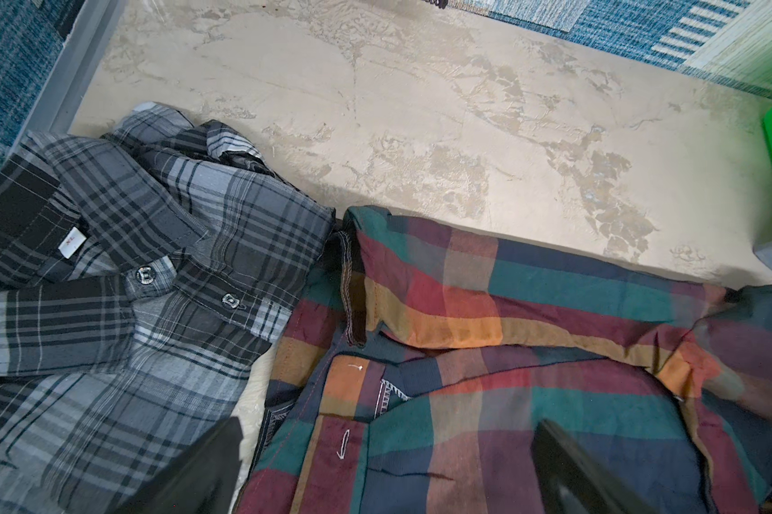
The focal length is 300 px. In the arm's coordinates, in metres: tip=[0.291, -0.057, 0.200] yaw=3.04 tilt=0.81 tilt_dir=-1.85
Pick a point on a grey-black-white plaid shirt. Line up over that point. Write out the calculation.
Grey-black-white plaid shirt: pixel (121, 336)
Going straight down, the gripper lands at: (346, 398)
Gap right in the picture ≈ -0.166 m
Gap up in the picture ≈ 0.043 m
Picture right, in the arm's axes = (cos(yaw), sin(yaw)) = (cos(3.04), sin(3.04)) = (-0.995, 0.101)
Picture up, in the arm's axes = (-sin(yaw), cos(yaw)) = (-0.101, -0.995)
Move = gap right × picture right + gap up × picture up = -0.166 × (-0.995, 0.101) + 0.043 × (-0.101, -0.995) = (0.161, -0.060) m
Target = tip + move = (0.291, -0.057) + (0.161, -0.060) = (0.452, -0.117) m
Distance to move = √(0.161² + (-0.060)²) = 0.172 m
Lined up already (within 0.02 m)? 0.172 ≥ 0.02, so no
